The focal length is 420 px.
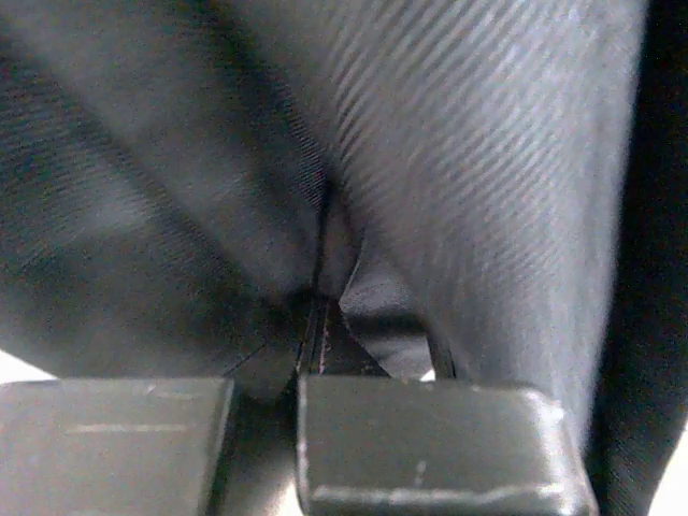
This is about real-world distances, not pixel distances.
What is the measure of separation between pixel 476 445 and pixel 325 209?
0.286 ft

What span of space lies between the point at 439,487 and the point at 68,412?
0.03m

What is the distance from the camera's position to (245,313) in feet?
0.40

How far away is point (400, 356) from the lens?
143 mm

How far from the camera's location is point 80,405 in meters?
0.03

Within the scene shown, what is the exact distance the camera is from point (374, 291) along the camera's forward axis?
4.91 inches

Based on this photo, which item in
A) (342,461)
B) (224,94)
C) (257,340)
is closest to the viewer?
(342,461)

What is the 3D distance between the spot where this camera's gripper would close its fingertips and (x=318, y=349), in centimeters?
5.4

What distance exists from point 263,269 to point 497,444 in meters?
0.09

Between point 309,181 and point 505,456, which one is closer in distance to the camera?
point 505,456

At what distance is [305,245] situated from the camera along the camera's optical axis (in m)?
0.12

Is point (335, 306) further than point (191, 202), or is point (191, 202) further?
point (335, 306)

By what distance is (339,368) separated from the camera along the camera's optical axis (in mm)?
85

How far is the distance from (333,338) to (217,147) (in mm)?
52

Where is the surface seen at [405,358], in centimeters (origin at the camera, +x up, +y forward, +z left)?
(-3.3, 14.4, -2.4)

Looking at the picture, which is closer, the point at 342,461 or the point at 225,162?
the point at 342,461

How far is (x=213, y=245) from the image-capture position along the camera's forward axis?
0.355 feet

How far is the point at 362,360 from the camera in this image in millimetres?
91

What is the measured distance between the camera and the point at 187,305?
0.367 ft

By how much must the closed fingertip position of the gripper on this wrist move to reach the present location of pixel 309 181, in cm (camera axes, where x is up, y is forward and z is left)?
(3.7, -4.4, 0.1)

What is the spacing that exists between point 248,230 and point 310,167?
0.02m

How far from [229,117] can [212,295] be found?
0.157 feet

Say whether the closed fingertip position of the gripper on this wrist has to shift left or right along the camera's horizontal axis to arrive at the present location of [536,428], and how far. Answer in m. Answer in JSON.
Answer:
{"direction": "right", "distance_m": 0.020}

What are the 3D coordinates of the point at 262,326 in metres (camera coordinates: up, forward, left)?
(-0.019, 0.125, 0.022)

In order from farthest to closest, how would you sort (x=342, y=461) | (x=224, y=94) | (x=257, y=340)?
(x=257, y=340), (x=224, y=94), (x=342, y=461)

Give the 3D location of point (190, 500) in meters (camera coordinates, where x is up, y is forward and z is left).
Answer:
(-0.019, 0.033, 0.012)
